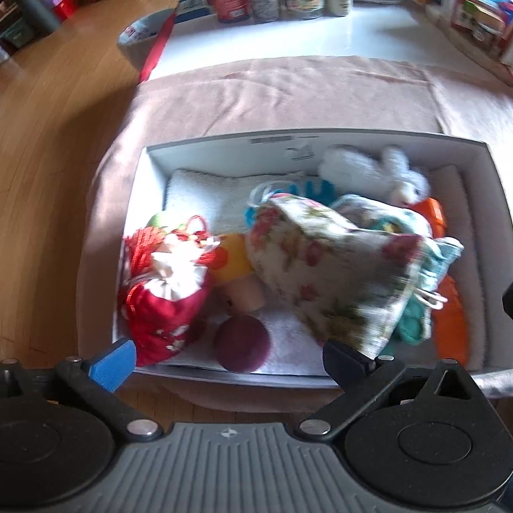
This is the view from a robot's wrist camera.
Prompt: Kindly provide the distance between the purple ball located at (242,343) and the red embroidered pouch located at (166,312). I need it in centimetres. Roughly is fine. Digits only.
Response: 6

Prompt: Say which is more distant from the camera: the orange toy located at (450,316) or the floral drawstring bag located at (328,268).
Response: orange toy

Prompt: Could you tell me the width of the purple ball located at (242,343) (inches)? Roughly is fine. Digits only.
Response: 2

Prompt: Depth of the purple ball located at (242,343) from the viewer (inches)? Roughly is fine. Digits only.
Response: 9

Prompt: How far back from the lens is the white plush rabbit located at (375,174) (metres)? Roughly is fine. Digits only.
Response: 0.22

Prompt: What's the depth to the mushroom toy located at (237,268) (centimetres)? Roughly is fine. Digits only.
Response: 23

